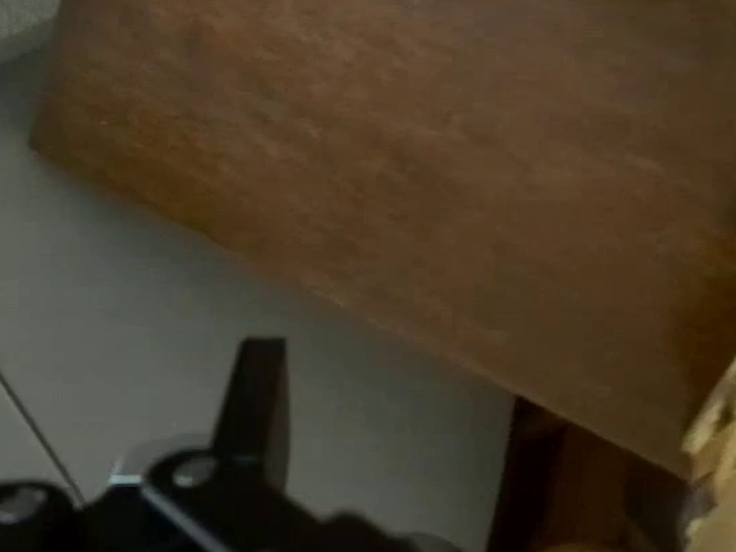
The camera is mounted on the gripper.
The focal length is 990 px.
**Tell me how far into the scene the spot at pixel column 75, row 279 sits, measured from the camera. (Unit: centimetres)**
45.6 cm

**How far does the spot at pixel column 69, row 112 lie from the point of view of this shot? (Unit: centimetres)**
42.9 cm

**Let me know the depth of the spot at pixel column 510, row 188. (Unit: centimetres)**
39.5 cm

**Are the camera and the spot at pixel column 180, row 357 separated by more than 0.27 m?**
yes

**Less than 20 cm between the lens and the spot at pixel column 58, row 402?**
no

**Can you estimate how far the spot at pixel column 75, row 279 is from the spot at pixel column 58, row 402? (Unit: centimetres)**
5.8 cm

